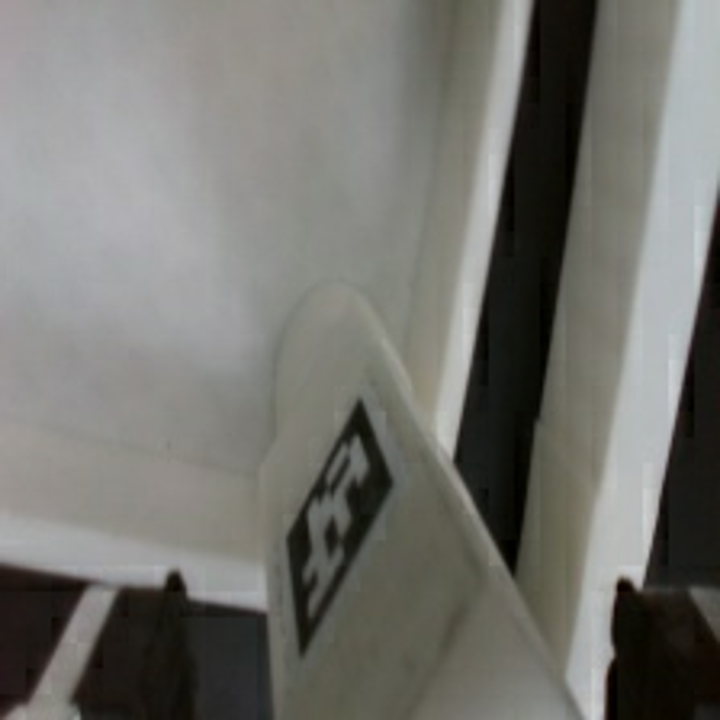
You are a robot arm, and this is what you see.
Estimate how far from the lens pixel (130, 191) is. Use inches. It's 4.7 in away.
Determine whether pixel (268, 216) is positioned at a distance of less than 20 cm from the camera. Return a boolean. true
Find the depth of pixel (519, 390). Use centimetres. I'd say 16.1 cm.
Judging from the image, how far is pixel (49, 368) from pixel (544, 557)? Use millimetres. Roughly 144 mm.
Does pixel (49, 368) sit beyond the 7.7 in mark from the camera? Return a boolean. false
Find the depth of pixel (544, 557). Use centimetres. 16.3 cm from the camera.
